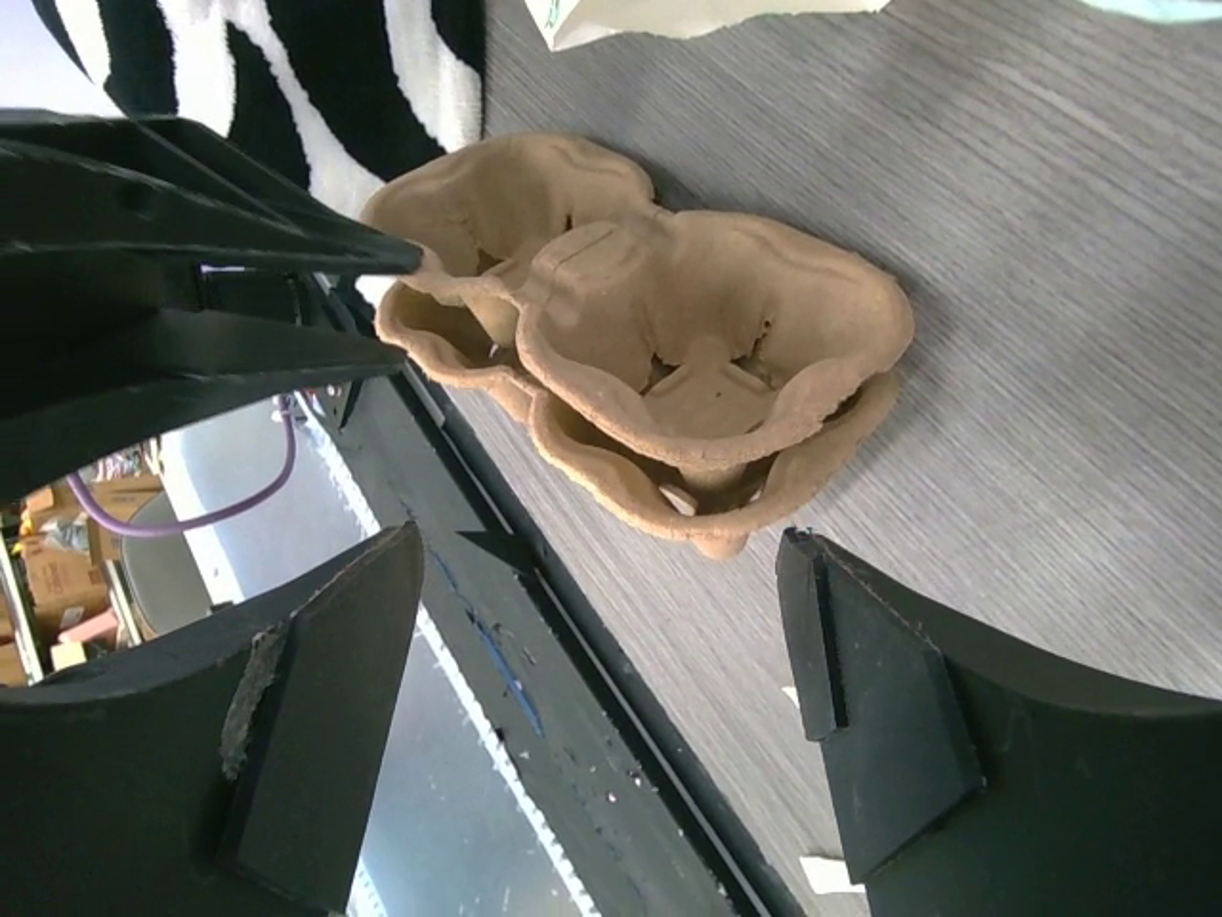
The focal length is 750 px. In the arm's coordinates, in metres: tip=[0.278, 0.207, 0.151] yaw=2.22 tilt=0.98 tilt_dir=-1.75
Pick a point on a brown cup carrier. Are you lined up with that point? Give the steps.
Brown cup carrier: pixel (694, 362)
Where the gripper would land if it went straight down: (827, 476)
Gap right in the picture ≈ -0.069 m
Gap up in the picture ≈ 0.026 m
Picture right, in the arm's axes = (cos(yaw), sin(yaw)) = (cos(2.22), sin(2.22)) = (-0.605, 0.797)
Picture up, in the arm's axes = (-sin(yaw), cos(yaw)) = (-0.797, -0.605)
Move = gap right × picture right + gap up × picture up = -0.069 × (-0.605, 0.797) + 0.026 × (-0.797, -0.605) = (0.021, -0.071) m
Goal = tip + move = (0.278, 0.207) + (0.021, -0.071) = (0.299, 0.136) m
Length of the move = √(0.021² + (-0.071)²) = 0.074 m
Lined up (within 0.02 m)? 0.074 ≥ 0.02, so no
